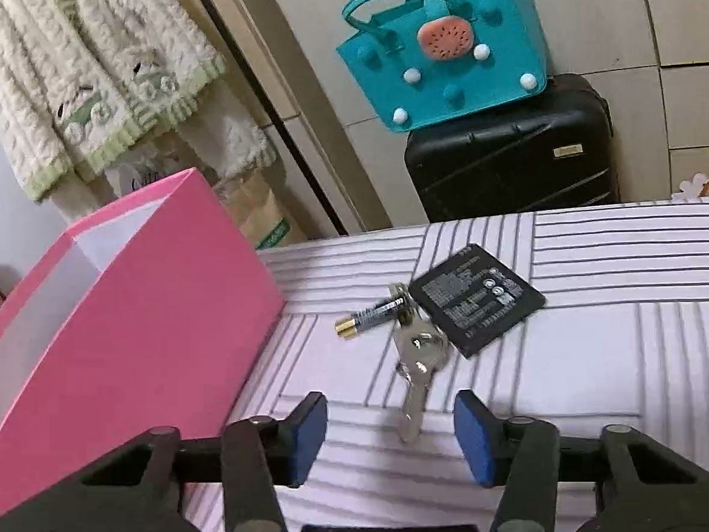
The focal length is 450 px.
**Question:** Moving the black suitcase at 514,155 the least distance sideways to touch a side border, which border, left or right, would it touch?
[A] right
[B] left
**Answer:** A

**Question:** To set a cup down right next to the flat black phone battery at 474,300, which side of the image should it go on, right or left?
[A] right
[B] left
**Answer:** A

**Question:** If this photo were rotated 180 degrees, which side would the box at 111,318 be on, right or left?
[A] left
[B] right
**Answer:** B

